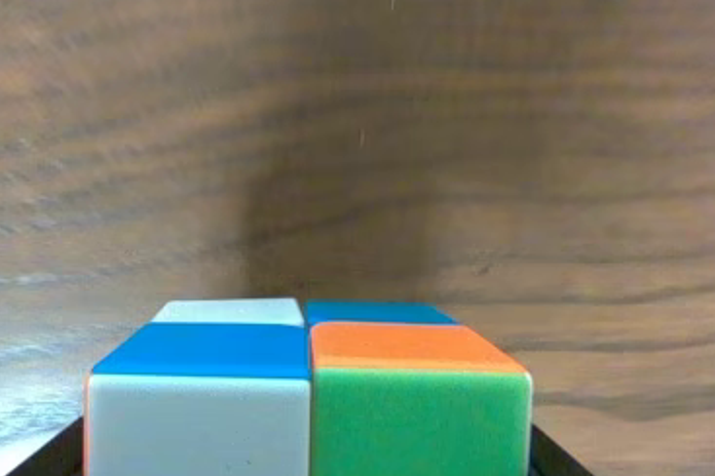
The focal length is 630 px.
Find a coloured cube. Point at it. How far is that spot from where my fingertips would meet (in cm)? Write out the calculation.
Where the fingertips would meet: at (304, 450), depth ≈ 9.5 cm
Coloured cube: at (421, 408), depth ≈ 7.3 cm
Forward = object depth − fingertip depth = 7.3 − 9.5 = -2.2 cm
Right of the fingertips ≈ 1.4 cm
Down from the fingertips ≈ -1.3 cm
Straight-line distance = √(forward² + right² + down²) = √((-2.2)² + 1.4² + (-1.3)²) = 2.9 cm
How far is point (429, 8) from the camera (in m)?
0.149
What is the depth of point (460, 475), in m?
0.073
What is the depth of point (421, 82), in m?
0.150
